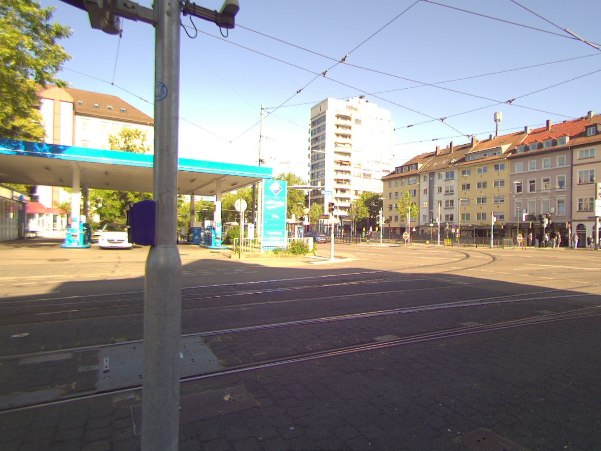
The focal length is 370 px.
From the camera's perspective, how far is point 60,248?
19076 mm

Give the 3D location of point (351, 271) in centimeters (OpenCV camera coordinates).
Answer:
(165, 143, 1184)

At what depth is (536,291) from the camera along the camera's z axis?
8.21 m

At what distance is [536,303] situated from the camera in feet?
22.1

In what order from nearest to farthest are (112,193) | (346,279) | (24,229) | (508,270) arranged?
(346,279)
(508,270)
(24,229)
(112,193)

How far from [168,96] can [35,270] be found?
13603 mm

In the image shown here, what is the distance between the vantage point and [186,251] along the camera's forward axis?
19865 mm

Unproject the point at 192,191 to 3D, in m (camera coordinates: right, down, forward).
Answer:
(-9.82, -3.02, 34.51)

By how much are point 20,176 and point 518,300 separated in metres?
33.5

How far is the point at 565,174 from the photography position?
52.9 metres

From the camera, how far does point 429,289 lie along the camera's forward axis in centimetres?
829

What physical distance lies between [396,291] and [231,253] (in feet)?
37.0

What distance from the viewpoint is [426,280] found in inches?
385

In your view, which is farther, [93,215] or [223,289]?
[93,215]

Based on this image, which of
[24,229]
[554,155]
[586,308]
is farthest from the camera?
[554,155]

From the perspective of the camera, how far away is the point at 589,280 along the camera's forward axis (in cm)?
984

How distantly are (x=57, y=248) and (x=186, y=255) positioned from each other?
6406 millimetres

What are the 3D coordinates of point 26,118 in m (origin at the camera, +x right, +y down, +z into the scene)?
(-32.61, -12.22, 46.63)

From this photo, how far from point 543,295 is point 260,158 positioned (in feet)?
90.5

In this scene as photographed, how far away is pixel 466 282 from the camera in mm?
9428

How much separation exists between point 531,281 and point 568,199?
5450cm

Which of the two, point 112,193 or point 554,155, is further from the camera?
point 554,155

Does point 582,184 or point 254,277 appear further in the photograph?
point 582,184
